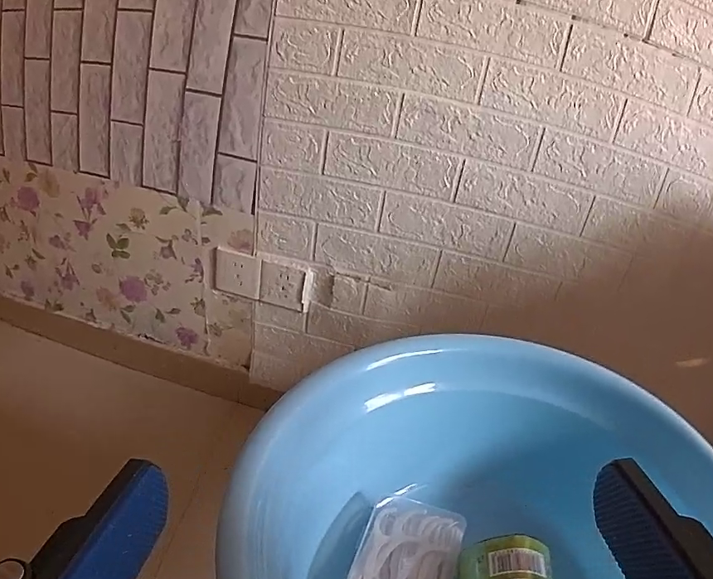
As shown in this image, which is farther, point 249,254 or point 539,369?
point 249,254

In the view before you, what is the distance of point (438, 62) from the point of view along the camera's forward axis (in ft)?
2.061

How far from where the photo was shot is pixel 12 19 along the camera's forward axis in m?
0.688

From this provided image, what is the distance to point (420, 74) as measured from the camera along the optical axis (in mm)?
643

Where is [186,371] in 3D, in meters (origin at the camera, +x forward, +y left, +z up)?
(1.042, 0.367, -0.173)

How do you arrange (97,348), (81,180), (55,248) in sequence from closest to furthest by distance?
(81,180) → (55,248) → (97,348)

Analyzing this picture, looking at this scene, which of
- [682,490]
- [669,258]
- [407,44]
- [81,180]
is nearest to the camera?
[682,490]

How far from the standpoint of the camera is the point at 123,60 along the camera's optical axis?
0.707m

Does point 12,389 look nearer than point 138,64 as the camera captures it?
No

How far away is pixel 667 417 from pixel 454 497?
13.6 cm

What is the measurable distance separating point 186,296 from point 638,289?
802 millimetres

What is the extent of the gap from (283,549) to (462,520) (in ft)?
0.353

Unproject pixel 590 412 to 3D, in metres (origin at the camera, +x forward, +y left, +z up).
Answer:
(0.268, -0.136, -0.070)

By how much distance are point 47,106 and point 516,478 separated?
94.8 cm

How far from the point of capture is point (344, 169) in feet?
2.426

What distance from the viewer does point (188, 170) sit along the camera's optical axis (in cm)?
79.3

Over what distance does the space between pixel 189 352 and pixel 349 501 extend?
0.828 m

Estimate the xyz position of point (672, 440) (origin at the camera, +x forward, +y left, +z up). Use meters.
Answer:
(0.236, -0.177, -0.083)

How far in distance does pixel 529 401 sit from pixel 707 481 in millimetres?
117

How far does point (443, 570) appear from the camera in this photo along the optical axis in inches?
8.86

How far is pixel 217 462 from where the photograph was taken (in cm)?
95.8

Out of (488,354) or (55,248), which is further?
(55,248)

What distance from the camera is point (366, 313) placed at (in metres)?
0.868
